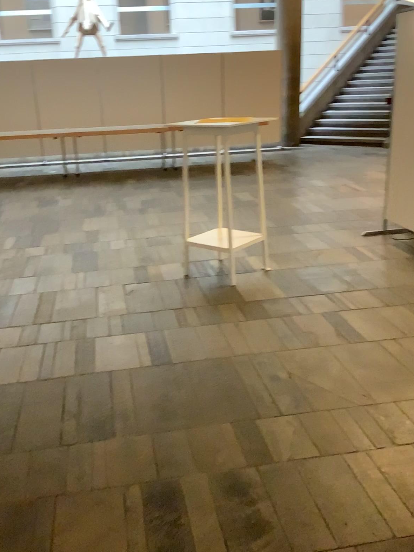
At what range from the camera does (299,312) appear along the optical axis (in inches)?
145

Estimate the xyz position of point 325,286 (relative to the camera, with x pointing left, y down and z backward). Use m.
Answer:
(-0.86, 0.08, -4.10)

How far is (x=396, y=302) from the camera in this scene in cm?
378

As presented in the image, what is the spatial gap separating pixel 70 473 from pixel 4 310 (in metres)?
1.94

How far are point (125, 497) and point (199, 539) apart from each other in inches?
13.8

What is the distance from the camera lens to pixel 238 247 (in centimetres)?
497

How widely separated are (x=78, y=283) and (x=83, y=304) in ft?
1.48

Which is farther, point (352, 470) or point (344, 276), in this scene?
point (344, 276)

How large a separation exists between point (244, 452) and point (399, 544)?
685 millimetres

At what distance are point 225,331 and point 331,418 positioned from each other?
3.42 feet

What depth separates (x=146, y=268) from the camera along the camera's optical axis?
4.65 m

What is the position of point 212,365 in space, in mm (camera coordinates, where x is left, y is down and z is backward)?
(-30, 484, -3045)

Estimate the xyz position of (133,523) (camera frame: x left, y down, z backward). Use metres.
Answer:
(0.26, 0.87, -2.00)

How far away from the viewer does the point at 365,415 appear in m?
2.57

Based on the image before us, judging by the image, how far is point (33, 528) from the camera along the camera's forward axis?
198 centimetres

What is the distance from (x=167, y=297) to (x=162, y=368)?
1.06 m

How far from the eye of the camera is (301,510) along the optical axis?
204 centimetres

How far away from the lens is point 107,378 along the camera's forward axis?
2.95 meters

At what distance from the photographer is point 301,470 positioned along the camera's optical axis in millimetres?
2231
